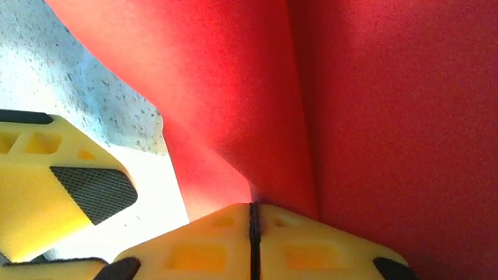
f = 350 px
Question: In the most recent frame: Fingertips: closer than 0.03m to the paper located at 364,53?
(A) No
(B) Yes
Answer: A

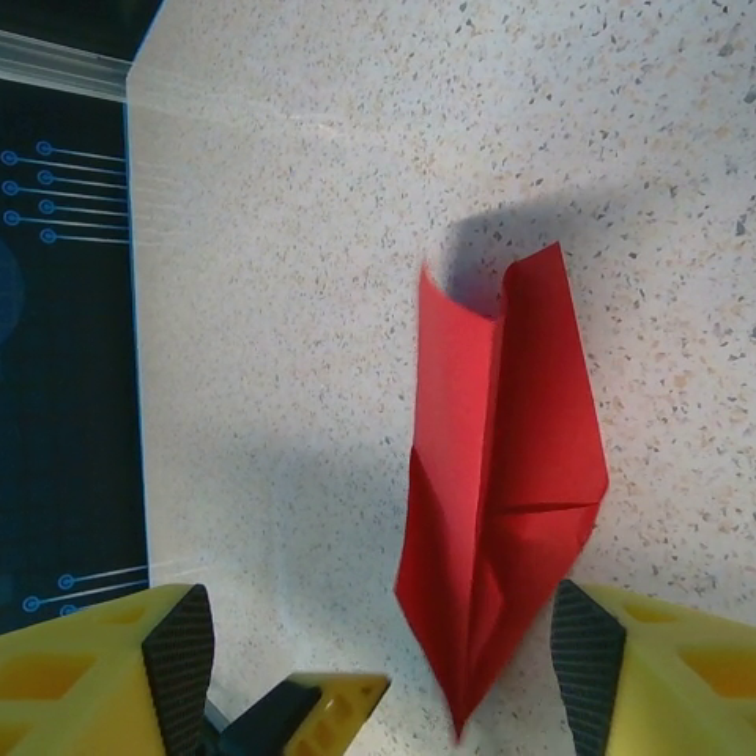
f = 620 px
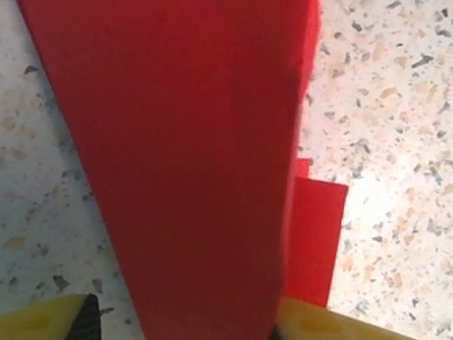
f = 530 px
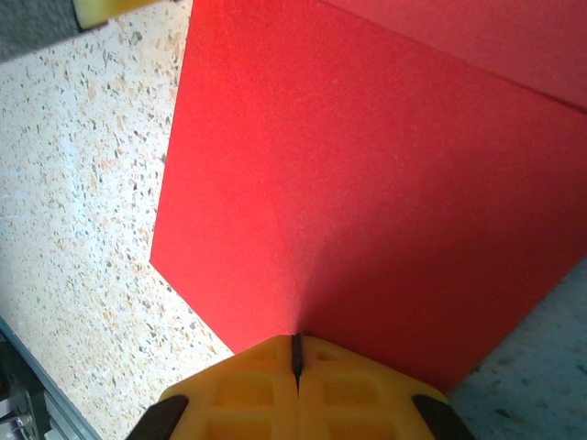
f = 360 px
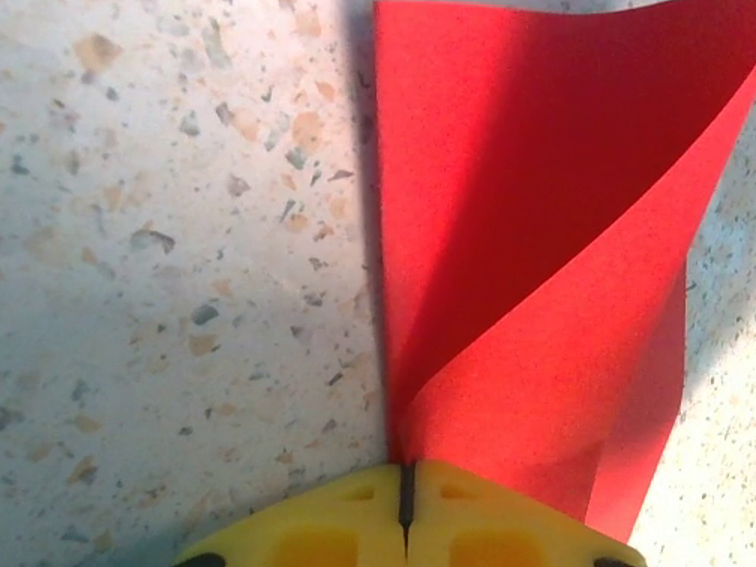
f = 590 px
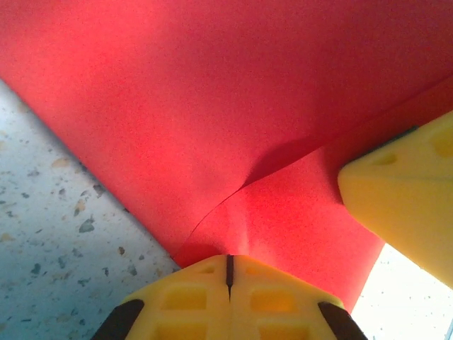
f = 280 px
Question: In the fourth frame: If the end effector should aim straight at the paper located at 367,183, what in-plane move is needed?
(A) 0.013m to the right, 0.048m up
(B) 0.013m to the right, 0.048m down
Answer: A

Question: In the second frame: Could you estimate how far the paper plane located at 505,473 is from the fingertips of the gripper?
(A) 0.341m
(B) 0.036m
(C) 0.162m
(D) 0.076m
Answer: C

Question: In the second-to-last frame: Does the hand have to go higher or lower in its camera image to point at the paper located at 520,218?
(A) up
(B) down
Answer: A

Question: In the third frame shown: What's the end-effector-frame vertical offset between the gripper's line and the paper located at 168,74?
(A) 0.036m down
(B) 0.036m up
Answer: B

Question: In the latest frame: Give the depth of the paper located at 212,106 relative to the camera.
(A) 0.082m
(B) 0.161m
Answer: A

